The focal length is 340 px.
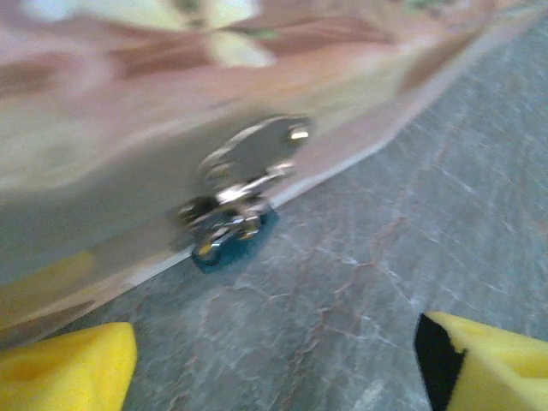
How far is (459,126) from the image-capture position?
200 mm

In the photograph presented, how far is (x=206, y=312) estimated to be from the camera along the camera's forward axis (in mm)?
114

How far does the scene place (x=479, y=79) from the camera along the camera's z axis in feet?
0.75

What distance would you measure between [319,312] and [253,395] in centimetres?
3.7

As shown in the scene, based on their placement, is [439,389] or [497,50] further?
[497,50]

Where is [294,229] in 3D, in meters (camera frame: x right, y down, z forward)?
(0.010, 0.010, 0.137)

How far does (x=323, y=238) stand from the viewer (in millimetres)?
140

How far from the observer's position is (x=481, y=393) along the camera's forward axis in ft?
0.22

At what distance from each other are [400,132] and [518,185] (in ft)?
0.27

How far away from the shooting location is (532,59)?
0.27m

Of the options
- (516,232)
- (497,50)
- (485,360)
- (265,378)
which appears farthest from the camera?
(497,50)

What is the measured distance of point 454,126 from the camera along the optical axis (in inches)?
7.83

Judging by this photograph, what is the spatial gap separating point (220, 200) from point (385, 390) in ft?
0.33

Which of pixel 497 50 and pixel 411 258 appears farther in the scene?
pixel 497 50

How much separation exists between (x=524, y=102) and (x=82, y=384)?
296mm

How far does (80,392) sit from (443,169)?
0.601ft

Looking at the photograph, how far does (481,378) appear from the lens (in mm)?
68

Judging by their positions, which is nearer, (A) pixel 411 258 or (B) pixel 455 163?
(A) pixel 411 258

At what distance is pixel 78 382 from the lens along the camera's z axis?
2.58 inches

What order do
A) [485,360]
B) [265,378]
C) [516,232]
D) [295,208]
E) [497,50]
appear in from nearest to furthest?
1. [485,360]
2. [265,378]
3. [295,208]
4. [516,232]
5. [497,50]

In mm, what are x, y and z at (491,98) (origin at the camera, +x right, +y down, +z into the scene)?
(149, -73, 225)

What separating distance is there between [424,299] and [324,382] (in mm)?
58

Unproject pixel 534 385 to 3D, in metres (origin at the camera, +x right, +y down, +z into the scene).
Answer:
(0.048, 0.032, 0.061)
